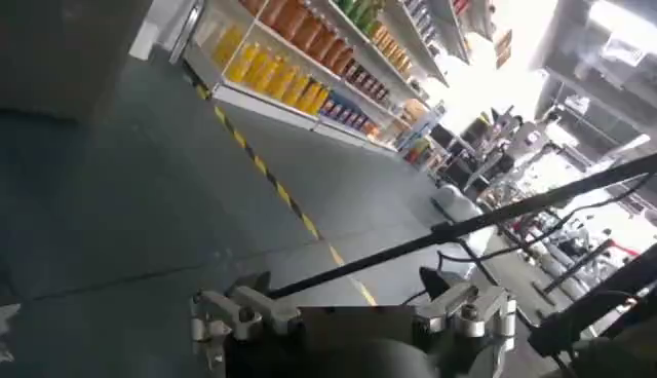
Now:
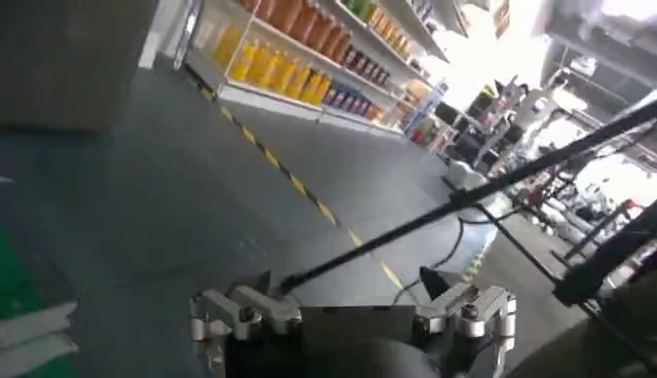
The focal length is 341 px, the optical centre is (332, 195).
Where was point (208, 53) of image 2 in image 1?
[207, 52]
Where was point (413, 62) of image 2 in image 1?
[413, 82]
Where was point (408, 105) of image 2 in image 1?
[404, 124]
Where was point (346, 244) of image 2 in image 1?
[326, 261]
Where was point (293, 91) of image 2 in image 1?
[290, 99]
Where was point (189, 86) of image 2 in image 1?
[184, 83]
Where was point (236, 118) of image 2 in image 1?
[229, 120]
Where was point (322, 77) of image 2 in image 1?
[321, 88]
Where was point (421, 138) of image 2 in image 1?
[414, 157]
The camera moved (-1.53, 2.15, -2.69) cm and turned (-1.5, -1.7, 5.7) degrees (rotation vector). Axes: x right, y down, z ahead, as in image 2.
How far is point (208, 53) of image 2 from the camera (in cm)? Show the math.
Same point in image 1: (207, 52)
Lens distortion: small
With the camera's turn undone = (207, 52) rotated by (1.5, 1.7, -5.7) degrees = (203, 56)
Disparity in x = 203 - 208 = -5 px, too small to triangulate
Depth ≈ 174.8 cm
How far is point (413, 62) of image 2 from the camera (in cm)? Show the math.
Same point in image 1: (413, 82)
Lens distortion: small
With the camera's turn undone = (413, 82) rotated by (1.5, 1.7, -5.7) degrees = (412, 63)
Disparity in x = 412 - 413 = -1 px, too small to triangulate
Depth ≈ 326.5 cm
